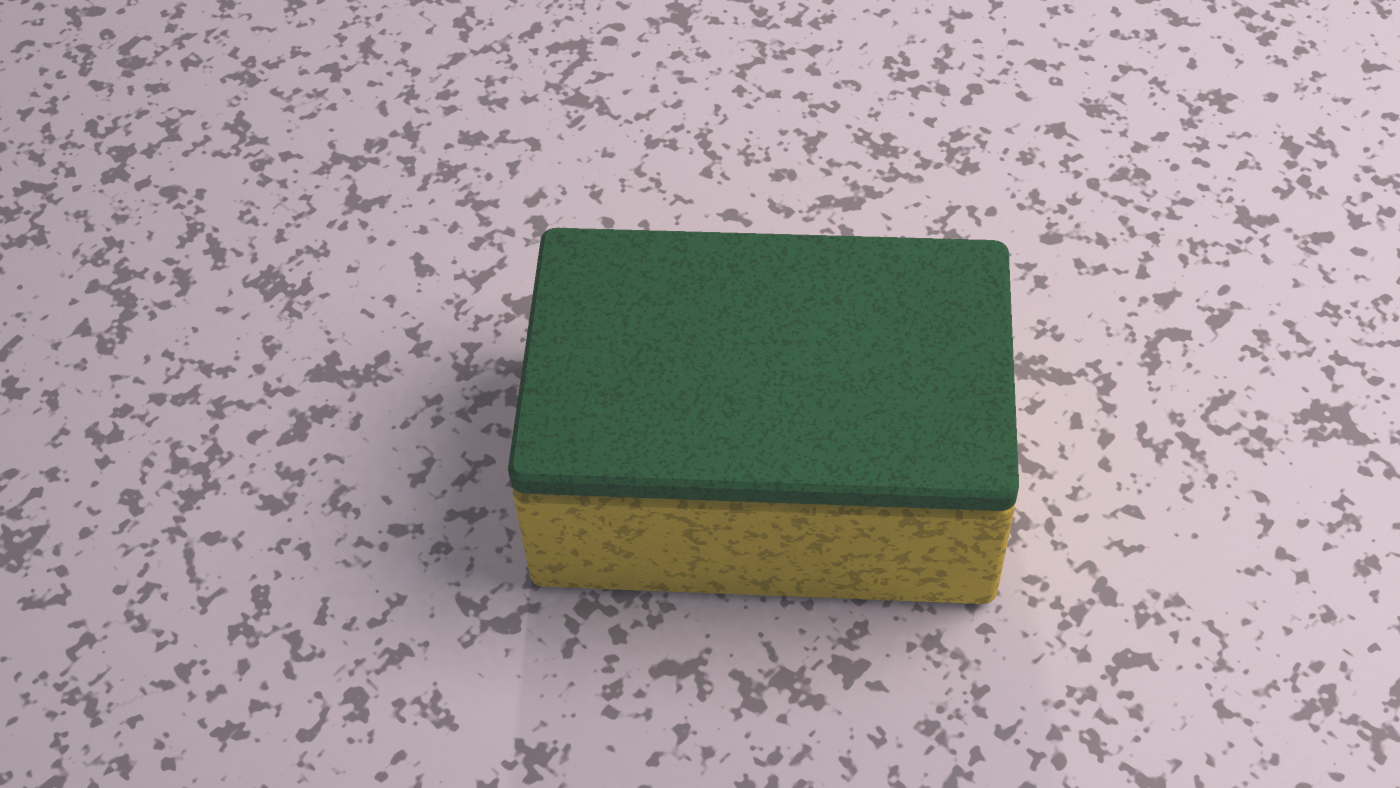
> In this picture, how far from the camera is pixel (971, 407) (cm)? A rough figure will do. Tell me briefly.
Its depth is about 33 centimeters.
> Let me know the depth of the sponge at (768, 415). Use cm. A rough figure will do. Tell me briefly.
33 centimeters from the camera.
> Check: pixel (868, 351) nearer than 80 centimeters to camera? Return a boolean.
true
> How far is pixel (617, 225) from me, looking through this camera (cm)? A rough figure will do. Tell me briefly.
Maybe 41 centimeters.
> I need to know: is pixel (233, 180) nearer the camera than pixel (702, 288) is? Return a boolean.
false
